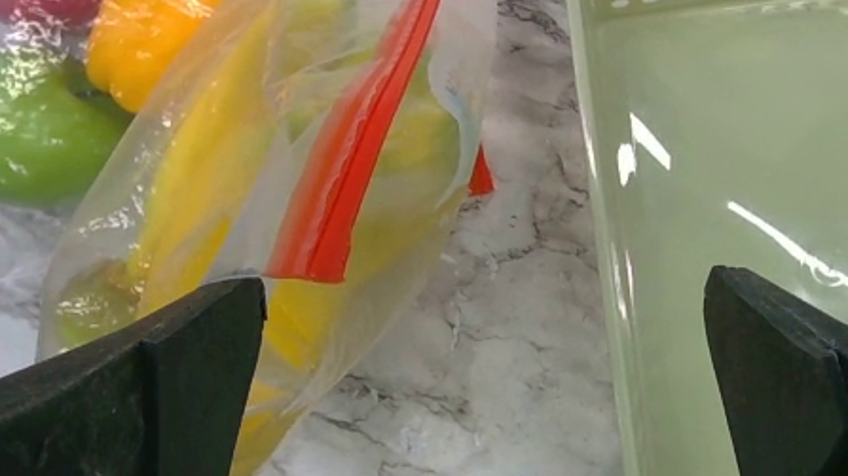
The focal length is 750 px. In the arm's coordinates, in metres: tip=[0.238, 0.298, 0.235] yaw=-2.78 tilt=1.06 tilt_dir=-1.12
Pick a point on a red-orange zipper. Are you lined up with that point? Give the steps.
Red-orange zipper: pixel (327, 201)
Spot straight below the gripper: (568, 306)
Offset right in the picture: about -0.026 m
Offset up in the picture: about 0.014 m
Picture right, in the arm's axes = (cos(yaw), sin(yaw)) = (cos(-2.78), sin(-2.78)) = (-0.935, -0.354)
Picture up, in the arm's axes = (-sin(yaw), cos(yaw)) = (0.354, -0.935)
Move = offset right * picture right + offset up * picture up = -0.026 * (-0.935, -0.354) + 0.014 * (0.354, -0.935) = (0.029, -0.004) m
Goal = tip + move = (0.238, 0.298) + (0.029, -0.004) = (0.267, 0.294) m
Distance to move = sqrt(0.029^2 + (-0.004)^2) = 0.029 m
Lined up (within 0.02 m)? 0.029 >= 0.02, so no
